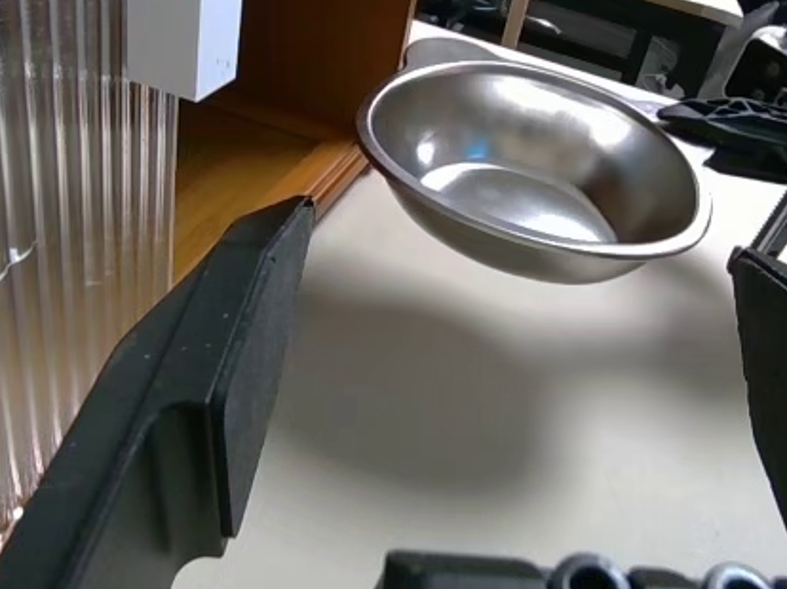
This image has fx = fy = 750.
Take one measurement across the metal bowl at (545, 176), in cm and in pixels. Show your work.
True size ~ 14.4 cm
Edge pixels: (359, 114), (704, 229)
Size in the image = sqrt((704 - 359)**2 + (229 - 114)**2) = 364 px
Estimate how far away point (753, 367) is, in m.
0.103
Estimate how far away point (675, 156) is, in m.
0.337
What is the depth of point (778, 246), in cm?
36.8
